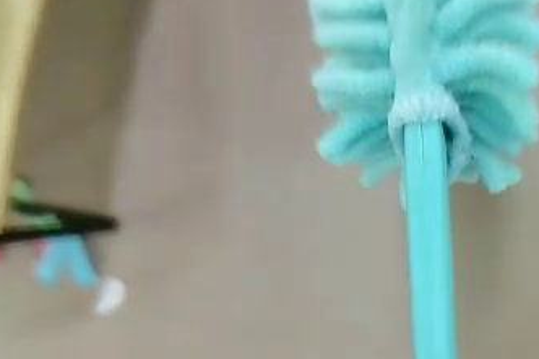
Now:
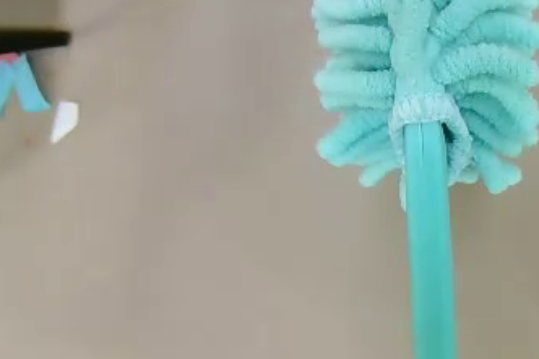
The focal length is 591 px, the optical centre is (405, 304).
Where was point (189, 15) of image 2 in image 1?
[221, 217]
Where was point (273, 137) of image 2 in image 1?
[291, 326]
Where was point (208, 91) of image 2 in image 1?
[237, 284]
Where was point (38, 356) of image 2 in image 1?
out of view
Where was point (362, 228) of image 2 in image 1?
out of view
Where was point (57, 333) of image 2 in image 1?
out of view
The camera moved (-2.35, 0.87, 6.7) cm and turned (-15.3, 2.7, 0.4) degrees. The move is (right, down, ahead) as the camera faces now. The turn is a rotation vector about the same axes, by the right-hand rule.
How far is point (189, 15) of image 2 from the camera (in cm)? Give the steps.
In image 1: (221, 217)
Lens distortion: too large to triangulate
Estimated depth: about 34.6 cm
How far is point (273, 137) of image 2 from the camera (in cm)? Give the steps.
In image 1: (291, 326)
Lens distortion: too large to triangulate
Estimated depth: about 38.2 cm
